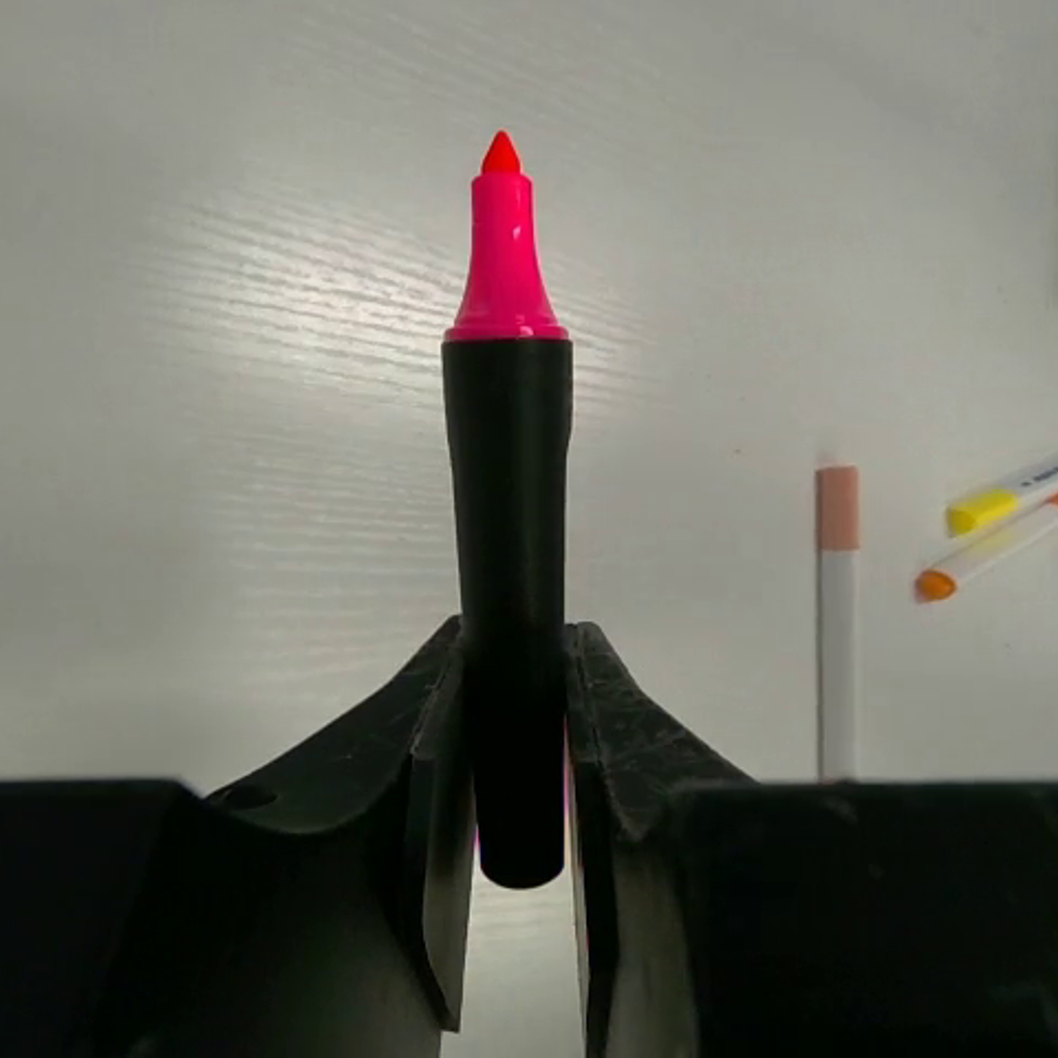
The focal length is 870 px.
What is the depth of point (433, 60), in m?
0.233
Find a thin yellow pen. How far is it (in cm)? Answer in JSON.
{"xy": [1026, 479], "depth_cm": 37.0}
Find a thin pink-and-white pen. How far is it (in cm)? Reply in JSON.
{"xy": [836, 629], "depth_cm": 31.0}
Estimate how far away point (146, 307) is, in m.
0.198
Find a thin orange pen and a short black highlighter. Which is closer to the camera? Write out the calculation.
Thin orange pen: pixel (997, 552), depth ≈ 35.3 cm
Short black highlighter: pixel (508, 530), depth ≈ 10.9 cm
Depths: 10.9 < 35.3
Answer: short black highlighter
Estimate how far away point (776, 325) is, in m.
0.299
